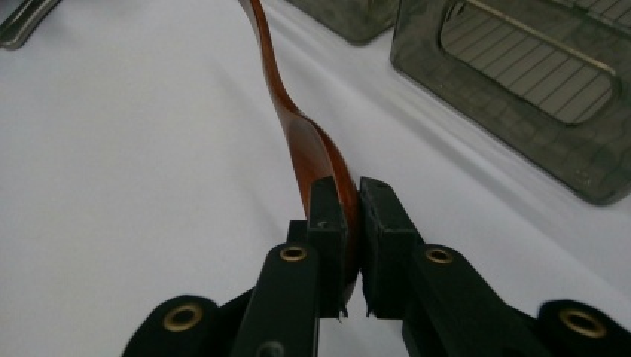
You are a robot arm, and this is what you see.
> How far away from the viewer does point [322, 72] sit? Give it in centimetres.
It's roughly 22.5cm from the lens.
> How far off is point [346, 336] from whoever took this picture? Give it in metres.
That's 0.136m.
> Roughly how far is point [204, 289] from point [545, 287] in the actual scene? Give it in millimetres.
About 153mm, straight-line.
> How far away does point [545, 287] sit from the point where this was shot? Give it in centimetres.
I'd estimate 14.1cm.
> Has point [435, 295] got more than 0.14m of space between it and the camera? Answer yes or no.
no
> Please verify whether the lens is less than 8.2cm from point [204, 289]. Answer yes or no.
no
